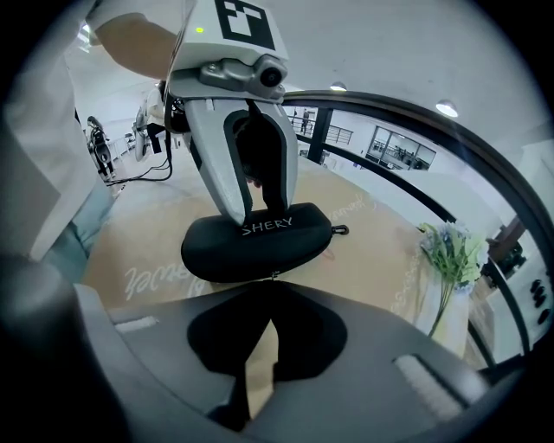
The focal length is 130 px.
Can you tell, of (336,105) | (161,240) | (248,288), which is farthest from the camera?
(336,105)

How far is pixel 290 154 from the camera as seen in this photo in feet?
0.382

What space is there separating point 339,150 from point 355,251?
0.477m

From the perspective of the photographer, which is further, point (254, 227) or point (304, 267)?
point (304, 267)

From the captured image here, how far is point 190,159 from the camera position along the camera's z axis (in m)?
0.376

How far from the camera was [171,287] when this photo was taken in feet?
0.338

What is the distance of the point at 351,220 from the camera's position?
0.215 meters

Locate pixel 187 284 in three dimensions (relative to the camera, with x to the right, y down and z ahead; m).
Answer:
(-0.090, 0.068, 0.110)

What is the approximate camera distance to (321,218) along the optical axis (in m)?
0.130

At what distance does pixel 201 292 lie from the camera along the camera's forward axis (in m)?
0.106

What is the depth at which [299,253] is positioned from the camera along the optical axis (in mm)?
108

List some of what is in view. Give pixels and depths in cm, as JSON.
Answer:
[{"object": "small clip", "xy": [339, 230], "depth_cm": 18.8}]

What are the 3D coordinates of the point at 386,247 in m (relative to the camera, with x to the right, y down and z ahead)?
(0.180, 0.048, 0.173)

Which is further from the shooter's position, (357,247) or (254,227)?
(357,247)

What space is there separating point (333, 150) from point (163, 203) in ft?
1.996

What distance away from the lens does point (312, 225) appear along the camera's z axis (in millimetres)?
118

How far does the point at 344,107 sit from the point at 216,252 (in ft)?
1.966

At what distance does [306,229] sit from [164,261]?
0.164m
